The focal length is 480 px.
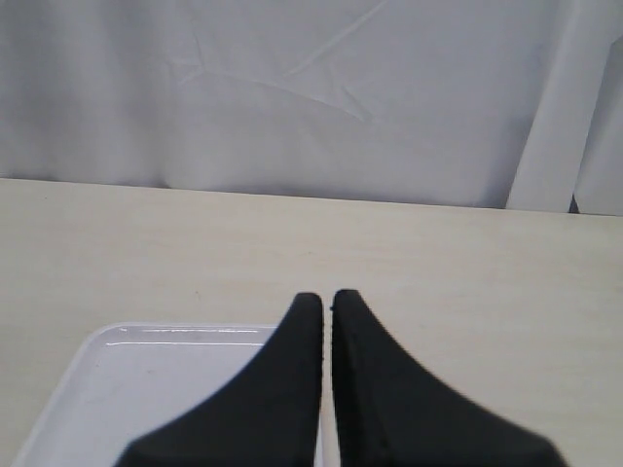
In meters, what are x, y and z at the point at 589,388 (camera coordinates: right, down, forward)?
(0.229, 0.146, 0.398)

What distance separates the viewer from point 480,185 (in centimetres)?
68.0

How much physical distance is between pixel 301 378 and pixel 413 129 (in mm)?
600

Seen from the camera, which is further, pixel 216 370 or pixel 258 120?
pixel 258 120

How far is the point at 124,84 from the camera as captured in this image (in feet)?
2.072

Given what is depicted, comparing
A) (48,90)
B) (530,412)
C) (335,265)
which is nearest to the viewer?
(530,412)

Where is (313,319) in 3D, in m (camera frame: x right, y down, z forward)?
(0.001, 0.022, 0.099)

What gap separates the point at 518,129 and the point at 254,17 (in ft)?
1.204

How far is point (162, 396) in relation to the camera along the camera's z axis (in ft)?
1.238

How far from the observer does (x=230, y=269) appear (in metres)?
0.530

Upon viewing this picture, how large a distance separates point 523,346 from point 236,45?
0.464 metres

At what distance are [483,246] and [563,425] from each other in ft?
0.851

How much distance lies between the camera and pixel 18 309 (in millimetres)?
459

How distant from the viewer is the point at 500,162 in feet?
2.166

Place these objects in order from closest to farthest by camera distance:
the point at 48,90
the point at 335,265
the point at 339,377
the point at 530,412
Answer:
the point at 339,377, the point at 530,412, the point at 335,265, the point at 48,90

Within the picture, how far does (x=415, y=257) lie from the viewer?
1.857 ft

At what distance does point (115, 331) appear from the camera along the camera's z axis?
42.7 centimetres

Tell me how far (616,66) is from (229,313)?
1.766ft

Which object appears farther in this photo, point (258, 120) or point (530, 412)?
point (258, 120)

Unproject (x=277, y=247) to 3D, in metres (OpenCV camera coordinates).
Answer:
(-0.039, 0.044, 0.573)

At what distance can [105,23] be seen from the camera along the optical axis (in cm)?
59.3

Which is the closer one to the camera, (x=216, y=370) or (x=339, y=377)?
(x=339, y=377)

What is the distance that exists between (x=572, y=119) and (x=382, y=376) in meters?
0.639
